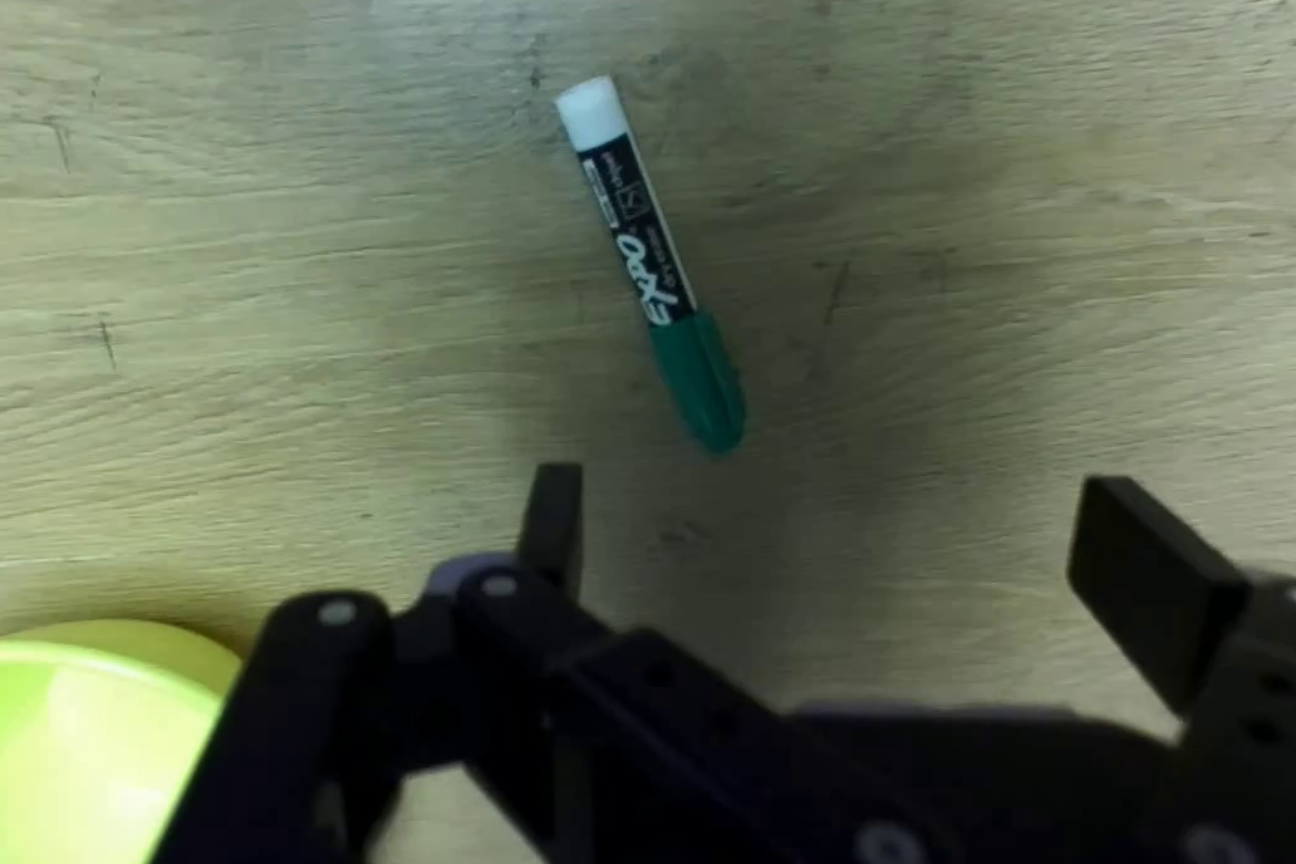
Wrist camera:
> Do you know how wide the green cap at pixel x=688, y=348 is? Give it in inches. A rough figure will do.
1 in
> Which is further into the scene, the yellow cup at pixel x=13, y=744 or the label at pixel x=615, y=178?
the yellow cup
